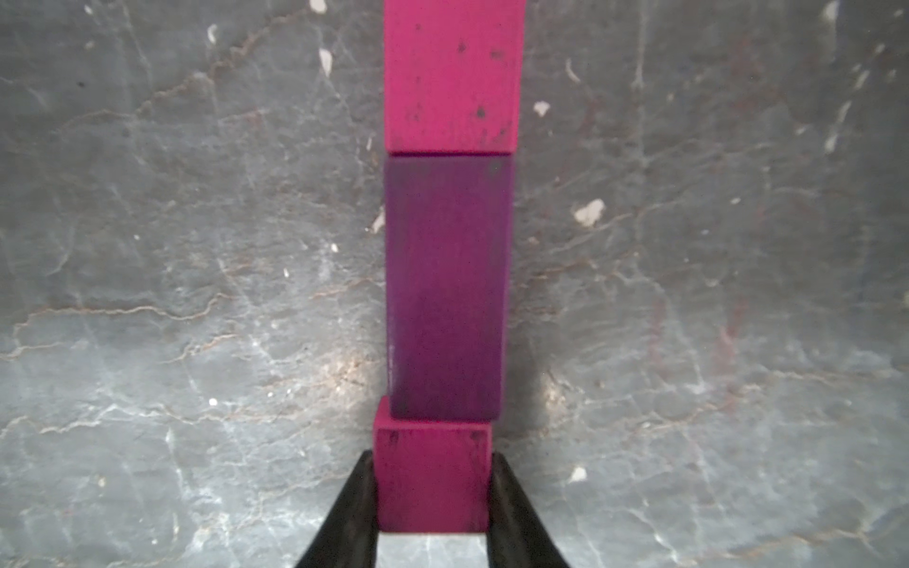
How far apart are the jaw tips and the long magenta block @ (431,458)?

It's 1.8 centimetres.

